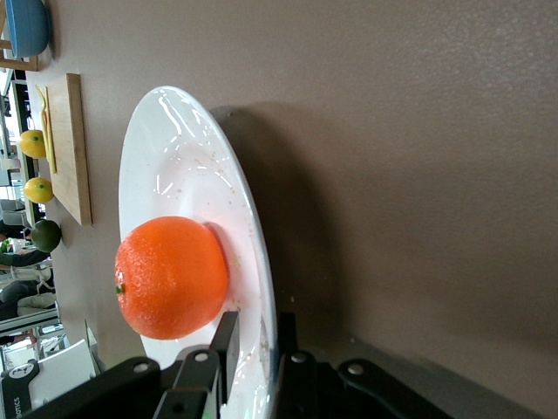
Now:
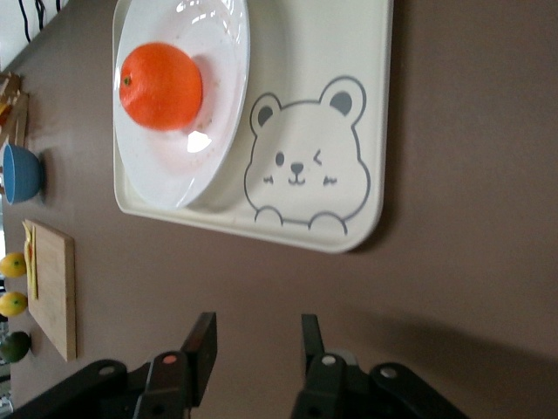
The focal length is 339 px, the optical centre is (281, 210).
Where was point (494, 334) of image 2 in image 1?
out of view
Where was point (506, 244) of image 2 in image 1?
out of view
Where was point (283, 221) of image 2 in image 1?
out of view
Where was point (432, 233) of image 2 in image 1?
out of view
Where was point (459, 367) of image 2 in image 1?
out of view
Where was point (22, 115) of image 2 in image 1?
out of view
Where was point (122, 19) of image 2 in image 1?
out of view
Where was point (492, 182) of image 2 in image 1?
out of view
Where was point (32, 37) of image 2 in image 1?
out of view
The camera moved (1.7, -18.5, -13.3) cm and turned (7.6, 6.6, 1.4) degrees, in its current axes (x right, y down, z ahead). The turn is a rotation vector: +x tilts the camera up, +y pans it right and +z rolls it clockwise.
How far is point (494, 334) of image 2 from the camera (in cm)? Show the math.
In image 1: out of view, so can't triangulate
Depth ≈ 16.8 cm
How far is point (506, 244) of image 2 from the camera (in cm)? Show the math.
In image 1: out of view, so can't triangulate
Depth ≈ 16.3 cm
